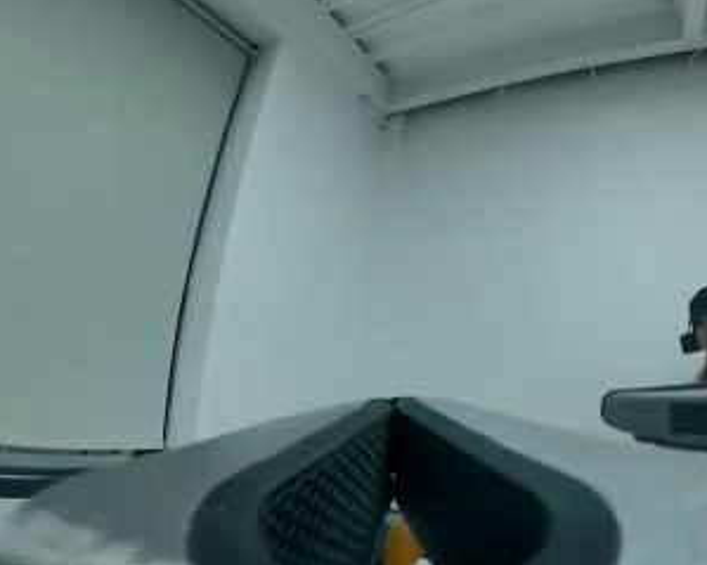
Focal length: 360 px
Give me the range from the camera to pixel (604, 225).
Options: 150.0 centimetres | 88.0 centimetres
150.0 centimetres
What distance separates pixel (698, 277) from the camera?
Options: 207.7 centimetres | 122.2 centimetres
122.2 centimetres
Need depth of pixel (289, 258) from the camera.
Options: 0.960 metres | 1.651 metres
1.651 metres
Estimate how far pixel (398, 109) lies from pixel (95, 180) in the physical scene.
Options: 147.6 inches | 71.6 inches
71.6 inches
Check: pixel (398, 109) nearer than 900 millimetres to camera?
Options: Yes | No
No
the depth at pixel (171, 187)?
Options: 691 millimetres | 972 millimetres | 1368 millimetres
1368 millimetres
